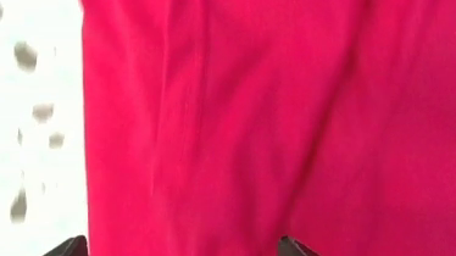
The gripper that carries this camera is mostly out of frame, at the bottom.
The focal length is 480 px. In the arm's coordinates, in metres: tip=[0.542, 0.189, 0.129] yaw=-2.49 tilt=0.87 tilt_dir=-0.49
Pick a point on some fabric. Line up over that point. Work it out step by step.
Fabric: at (299, 54)
Spot straight below the gripper: (275, 206)
Offset right in the image ≈ 0.011 m
Offset up in the image ≈ 0.074 m
Image right, in the arm's axes = (cos(yaw), sin(yaw)) = (cos(-2.49), sin(-2.49)) = (-0.795, -0.606)
Image up, in the arm's axes = (-sin(yaw), cos(yaw)) = (0.606, -0.795)
Move = offset right × image right + offset up × image up = 0.011 × (-0.795, -0.606) + 0.074 × (0.606, -0.795) = (0.036, -0.065) m
New position = tip + move = (0.542, 0.189) + (0.036, -0.065) = (0.578, 0.124) m
Distance to move = √(0.036² + (-0.065)²) = 0.074 m
Lined up already (within 0.02 m)? 0.074 ≥ 0.02, so no
